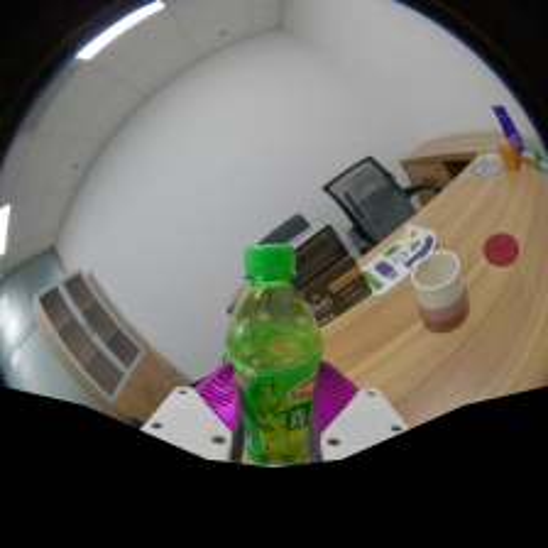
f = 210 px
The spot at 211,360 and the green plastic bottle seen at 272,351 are two hundred twenty-one centimetres apart.
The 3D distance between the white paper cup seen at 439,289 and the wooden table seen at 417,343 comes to nine centimetres.
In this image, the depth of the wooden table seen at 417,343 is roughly twenty-three centimetres.
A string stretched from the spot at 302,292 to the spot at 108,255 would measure two hundred nine centimetres.
